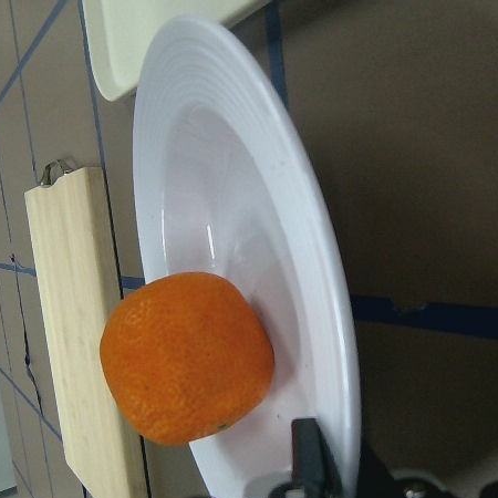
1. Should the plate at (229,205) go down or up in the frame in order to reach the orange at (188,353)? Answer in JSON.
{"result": "down"}
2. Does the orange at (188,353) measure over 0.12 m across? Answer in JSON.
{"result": false}
